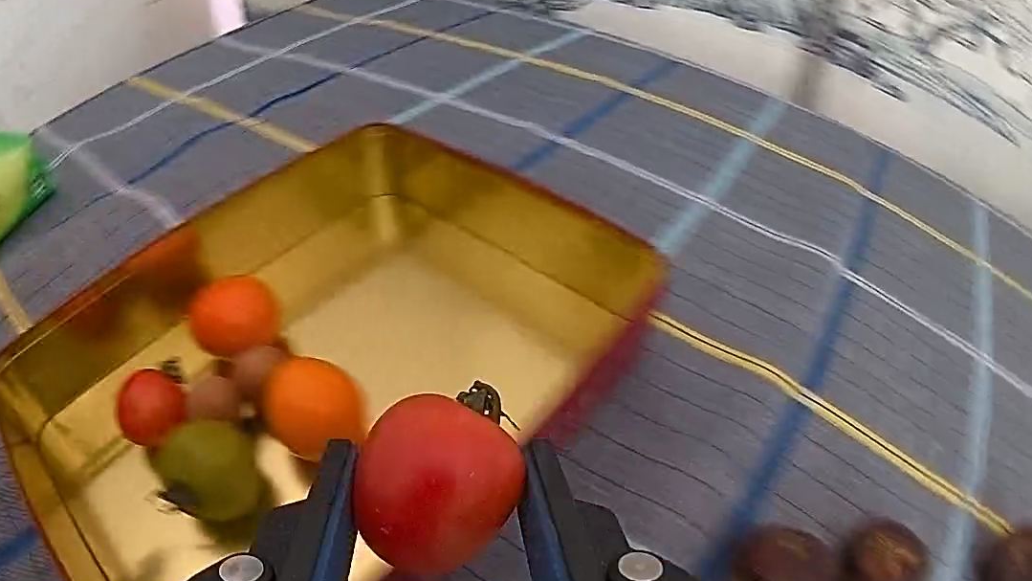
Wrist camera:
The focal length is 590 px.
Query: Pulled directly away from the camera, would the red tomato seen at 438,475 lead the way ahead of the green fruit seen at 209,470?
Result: no
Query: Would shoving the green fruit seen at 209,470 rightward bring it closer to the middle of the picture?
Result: yes
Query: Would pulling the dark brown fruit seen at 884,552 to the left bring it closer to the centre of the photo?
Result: yes
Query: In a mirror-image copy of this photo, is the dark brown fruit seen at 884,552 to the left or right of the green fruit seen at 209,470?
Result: left
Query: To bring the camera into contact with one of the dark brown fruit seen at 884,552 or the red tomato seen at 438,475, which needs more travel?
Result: the dark brown fruit
